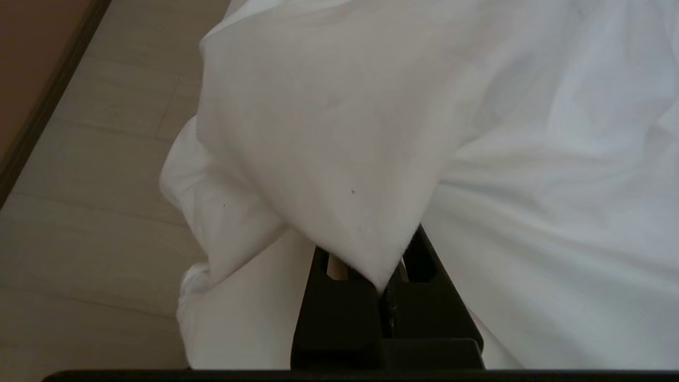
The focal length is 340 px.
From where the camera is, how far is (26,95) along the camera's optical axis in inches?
30.42

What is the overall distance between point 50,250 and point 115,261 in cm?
15.1

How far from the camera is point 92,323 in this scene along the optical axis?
0.728 meters

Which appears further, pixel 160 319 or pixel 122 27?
pixel 122 27

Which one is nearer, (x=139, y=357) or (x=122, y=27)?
(x=139, y=357)

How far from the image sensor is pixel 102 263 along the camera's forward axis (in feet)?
2.504

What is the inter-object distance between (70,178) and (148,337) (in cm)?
43.1

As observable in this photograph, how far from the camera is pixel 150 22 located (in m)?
0.978

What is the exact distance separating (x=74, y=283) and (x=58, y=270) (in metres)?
0.051

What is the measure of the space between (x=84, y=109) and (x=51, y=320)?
0.515m

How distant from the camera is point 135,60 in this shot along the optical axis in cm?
93.4

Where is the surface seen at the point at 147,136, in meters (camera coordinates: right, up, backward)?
(-0.487, 0.143, -0.863)

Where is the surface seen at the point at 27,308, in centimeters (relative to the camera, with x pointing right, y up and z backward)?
(-67.0, -24.8, -73.4)

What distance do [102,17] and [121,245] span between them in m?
0.649

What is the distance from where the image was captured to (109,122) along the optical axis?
0.871m

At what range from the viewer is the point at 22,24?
0.733 m

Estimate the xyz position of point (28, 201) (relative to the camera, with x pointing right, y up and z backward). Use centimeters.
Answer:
(-72.9, -2.0, -79.9)

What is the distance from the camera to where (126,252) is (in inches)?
30.39

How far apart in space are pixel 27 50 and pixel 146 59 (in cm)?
24.7

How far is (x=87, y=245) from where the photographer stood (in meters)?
0.774
